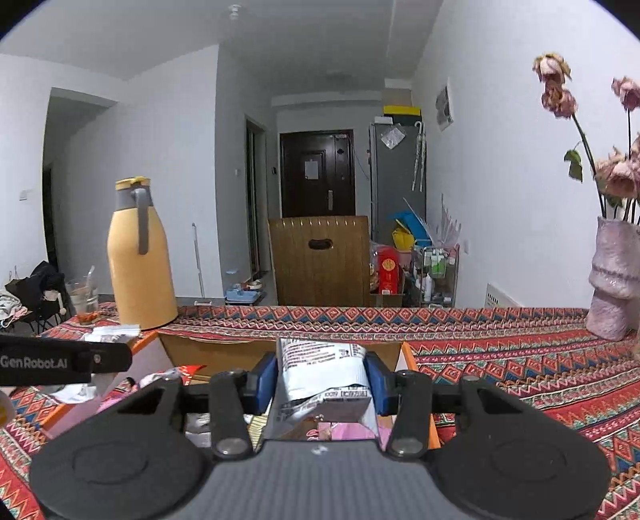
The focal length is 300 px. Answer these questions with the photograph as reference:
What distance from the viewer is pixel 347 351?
13.1cm

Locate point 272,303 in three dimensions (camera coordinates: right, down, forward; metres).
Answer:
(-0.482, 0.141, 2.906)

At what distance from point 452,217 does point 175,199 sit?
97.56 inches

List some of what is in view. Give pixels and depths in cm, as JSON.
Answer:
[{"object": "crumpled white packet", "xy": [320, 372], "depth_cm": 12.2}]

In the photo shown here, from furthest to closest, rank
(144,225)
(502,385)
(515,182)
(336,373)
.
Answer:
1. (515,182)
2. (144,225)
3. (502,385)
4. (336,373)

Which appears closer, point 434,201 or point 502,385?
point 502,385

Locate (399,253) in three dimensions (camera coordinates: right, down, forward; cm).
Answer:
(56.2, -25.2, 207.6)

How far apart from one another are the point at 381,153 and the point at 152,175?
2323mm

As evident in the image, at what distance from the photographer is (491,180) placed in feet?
4.06

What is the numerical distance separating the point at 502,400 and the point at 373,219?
2970 millimetres

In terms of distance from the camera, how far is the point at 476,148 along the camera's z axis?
4.516 ft

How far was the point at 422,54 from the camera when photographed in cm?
210.8

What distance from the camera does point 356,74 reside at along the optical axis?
3.15 m

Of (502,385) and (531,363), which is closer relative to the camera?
(502,385)

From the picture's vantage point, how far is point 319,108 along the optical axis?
4.09m

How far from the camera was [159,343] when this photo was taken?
35.6 cm

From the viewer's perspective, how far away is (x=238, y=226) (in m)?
3.15

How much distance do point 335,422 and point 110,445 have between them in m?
0.09
